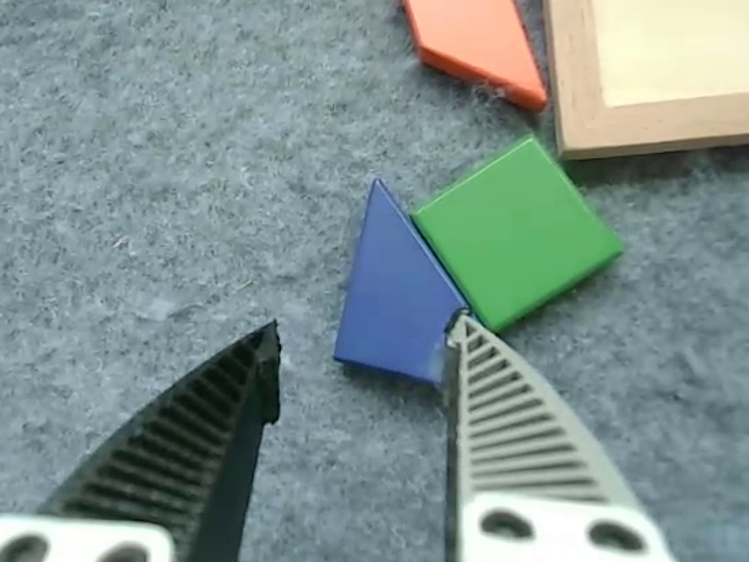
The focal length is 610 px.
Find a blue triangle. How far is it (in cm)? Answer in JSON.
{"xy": [403, 299], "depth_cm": 14.6}
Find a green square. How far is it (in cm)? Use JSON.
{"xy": [515, 233], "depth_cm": 14.3}
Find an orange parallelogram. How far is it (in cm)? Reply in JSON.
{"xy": [464, 15], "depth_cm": 15.5}
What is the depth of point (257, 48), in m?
0.18
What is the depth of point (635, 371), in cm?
14.1
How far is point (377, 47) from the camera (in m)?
0.17
